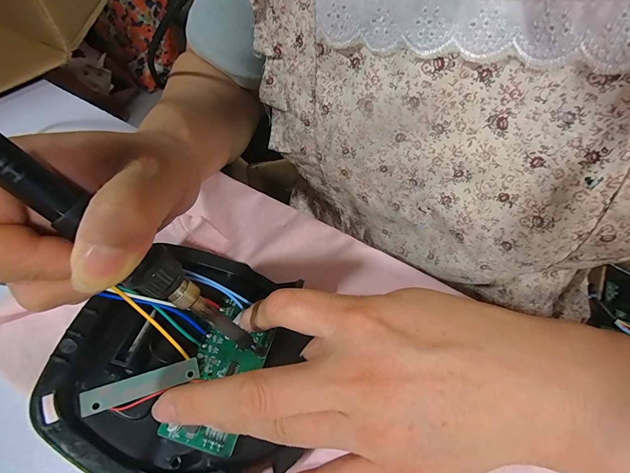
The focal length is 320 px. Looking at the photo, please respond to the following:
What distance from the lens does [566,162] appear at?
15.6 cm

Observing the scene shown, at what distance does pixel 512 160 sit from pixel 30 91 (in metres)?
0.503

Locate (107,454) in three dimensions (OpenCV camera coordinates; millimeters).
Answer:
(-98, 103, 154)

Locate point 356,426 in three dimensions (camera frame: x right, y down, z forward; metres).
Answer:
(0.017, 0.074, 0.125)

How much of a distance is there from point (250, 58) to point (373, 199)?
0.551ft

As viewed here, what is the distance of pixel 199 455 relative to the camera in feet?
0.543

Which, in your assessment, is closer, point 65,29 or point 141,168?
point 141,168

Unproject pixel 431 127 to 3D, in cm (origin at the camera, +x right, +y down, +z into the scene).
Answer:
(6.8, -6.3, 18.5)

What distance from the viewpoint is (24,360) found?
0.634 feet

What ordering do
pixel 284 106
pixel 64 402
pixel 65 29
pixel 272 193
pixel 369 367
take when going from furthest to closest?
pixel 272 193 → pixel 65 29 → pixel 284 106 → pixel 64 402 → pixel 369 367

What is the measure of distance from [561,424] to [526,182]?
0.375 ft

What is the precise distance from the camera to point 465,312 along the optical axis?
0.454ft

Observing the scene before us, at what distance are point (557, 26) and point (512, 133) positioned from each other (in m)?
0.047

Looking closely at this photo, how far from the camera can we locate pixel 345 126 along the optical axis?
205mm

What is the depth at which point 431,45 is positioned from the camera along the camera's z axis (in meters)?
0.158

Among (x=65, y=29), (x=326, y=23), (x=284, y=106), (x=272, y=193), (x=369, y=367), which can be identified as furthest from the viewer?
(x=272, y=193)

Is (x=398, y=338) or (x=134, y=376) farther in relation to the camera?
(x=134, y=376)

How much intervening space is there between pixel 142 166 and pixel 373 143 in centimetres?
13.3

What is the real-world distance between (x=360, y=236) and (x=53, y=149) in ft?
0.750

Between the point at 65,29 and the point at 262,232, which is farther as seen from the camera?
the point at 65,29

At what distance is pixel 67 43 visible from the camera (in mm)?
385

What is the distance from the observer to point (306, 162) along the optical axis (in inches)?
10.12

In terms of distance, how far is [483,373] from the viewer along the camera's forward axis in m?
0.122
